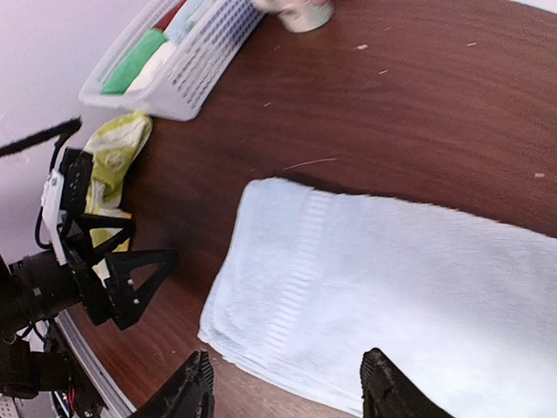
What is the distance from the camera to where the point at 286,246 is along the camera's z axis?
267mm

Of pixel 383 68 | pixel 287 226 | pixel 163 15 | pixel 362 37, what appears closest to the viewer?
pixel 287 226

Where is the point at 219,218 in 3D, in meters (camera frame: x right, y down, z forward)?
(-0.068, 0.012, 0.315)

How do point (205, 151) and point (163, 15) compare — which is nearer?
point (205, 151)

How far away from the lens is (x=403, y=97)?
279mm

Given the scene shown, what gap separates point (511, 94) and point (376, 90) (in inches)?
6.02

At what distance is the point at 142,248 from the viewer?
1.145 feet

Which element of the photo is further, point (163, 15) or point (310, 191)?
point (163, 15)

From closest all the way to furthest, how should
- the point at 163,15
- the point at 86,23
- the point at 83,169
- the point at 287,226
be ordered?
the point at 83,169, the point at 287,226, the point at 86,23, the point at 163,15

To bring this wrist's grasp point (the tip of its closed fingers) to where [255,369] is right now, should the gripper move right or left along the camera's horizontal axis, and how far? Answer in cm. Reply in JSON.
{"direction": "left", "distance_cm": 2.6}

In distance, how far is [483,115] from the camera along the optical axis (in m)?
0.237

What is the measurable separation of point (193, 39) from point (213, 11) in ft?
0.156

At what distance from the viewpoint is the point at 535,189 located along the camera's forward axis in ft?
0.640

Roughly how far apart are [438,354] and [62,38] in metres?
0.659

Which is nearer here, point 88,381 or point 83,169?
point 83,169

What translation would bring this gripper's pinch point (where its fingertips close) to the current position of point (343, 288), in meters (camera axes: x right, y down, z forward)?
(0.048, 0.013, 0.143)

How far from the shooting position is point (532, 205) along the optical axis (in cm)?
19.3

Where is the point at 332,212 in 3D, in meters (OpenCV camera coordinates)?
(0.044, 0.005, 0.260)

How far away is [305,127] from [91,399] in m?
0.457

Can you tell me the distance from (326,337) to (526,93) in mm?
318

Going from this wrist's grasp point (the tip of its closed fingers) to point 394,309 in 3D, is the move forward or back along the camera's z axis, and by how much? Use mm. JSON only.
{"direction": "forward", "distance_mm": 121}

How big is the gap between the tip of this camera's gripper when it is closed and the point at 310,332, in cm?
15.0

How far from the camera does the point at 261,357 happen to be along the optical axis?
0.239m

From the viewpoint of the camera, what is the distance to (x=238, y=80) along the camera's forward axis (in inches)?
15.33

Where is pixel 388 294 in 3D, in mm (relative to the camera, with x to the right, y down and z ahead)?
(84, 70, 219)

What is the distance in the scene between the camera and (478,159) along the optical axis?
0.745 feet

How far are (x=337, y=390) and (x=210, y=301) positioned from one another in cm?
14.6
